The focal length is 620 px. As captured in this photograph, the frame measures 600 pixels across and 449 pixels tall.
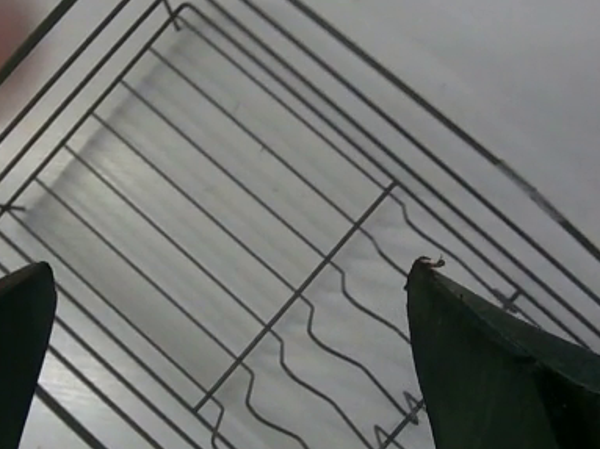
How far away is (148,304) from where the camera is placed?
0.431 meters

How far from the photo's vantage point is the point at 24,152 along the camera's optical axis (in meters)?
0.430

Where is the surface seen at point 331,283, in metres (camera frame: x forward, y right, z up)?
(0.433, 0.021, -0.041)

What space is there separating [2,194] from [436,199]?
310mm

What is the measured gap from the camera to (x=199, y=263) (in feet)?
1.410

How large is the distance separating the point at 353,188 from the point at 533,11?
0.593 feet

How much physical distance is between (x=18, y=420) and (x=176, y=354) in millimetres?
311

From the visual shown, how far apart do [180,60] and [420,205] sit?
0.199m

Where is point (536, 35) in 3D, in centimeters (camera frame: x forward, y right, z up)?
(44.5, 16.7, 13.5)

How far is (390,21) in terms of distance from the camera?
0.442 meters

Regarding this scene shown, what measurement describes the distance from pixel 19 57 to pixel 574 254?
382 mm

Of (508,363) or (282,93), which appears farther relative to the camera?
(282,93)

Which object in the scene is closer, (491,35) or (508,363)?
(508,363)

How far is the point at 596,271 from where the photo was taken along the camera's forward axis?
1.446ft

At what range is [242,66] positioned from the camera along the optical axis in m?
0.437

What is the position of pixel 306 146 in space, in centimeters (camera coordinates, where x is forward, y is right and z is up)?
(43.6, 0.4, 5.5)

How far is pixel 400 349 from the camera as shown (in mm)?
433

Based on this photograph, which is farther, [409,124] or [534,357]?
[409,124]

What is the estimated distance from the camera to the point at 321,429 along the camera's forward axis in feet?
1.413

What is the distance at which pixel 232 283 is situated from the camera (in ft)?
1.416

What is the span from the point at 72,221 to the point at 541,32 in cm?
36.1
